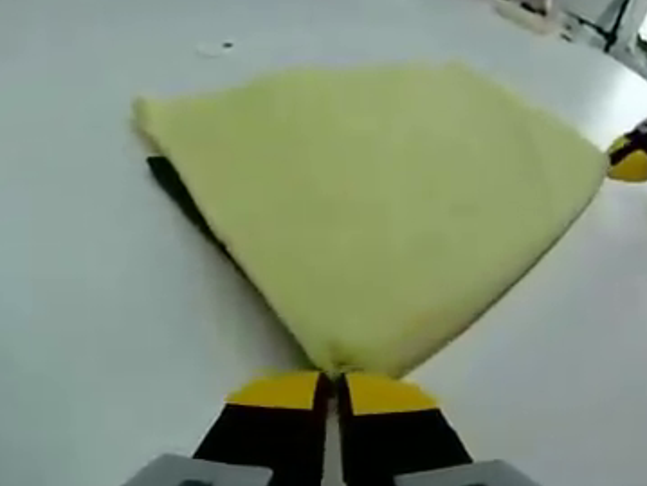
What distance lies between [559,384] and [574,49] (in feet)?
4.048

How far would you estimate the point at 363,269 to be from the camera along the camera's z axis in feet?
0.515

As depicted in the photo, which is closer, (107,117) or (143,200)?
(143,200)

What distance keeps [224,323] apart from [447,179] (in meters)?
0.155

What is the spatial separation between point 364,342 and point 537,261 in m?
0.133

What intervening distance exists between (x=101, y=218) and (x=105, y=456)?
110 mm

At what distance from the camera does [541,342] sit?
16.3 cm

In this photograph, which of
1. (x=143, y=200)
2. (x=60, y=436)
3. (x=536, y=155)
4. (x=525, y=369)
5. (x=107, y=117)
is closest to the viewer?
(x=60, y=436)

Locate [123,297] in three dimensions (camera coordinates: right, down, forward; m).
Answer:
(-0.082, 0.024, 0.141)

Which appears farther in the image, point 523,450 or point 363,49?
point 363,49

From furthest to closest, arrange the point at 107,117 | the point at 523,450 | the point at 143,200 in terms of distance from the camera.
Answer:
the point at 107,117
the point at 143,200
the point at 523,450

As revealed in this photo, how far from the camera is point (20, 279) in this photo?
13.0 cm

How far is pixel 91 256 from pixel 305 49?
11.55 inches

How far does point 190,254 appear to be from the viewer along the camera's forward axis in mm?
162

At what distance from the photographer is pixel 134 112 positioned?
0.723 ft

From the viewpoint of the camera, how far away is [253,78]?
0.282 meters

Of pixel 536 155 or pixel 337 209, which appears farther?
pixel 536 155

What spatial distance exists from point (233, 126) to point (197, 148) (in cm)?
2.8

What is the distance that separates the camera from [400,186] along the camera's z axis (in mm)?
201

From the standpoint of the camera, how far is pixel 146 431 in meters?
0.110

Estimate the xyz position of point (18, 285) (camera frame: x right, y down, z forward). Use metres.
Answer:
(-0.134, 0.023, 0.128)

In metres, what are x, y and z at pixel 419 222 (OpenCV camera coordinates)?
(0.047, -0.010, 0.183)

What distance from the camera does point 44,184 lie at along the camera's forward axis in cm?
16.7
